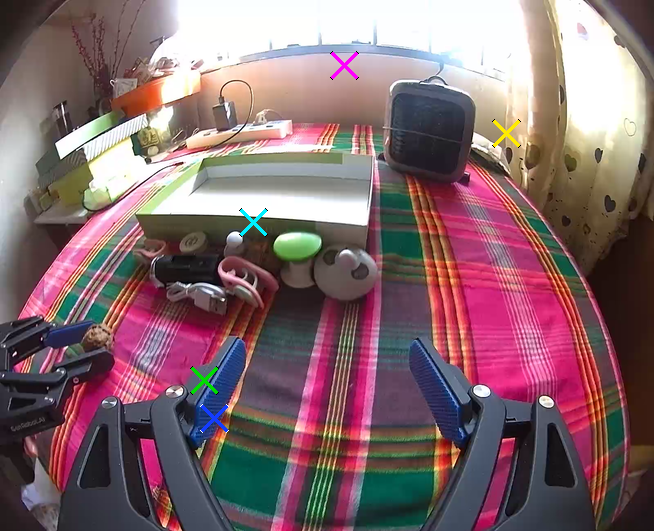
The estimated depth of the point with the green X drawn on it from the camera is 7.6 centimeters.
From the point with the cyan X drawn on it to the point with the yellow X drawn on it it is 56.1 centimeters.
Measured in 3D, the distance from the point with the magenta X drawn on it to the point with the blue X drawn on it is 70.1 centimeters.
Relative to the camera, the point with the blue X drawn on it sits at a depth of 7.2 centimeters.
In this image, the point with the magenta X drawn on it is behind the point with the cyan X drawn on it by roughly 27.9 centimeters.
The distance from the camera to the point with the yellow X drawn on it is 38.1 centimeters.
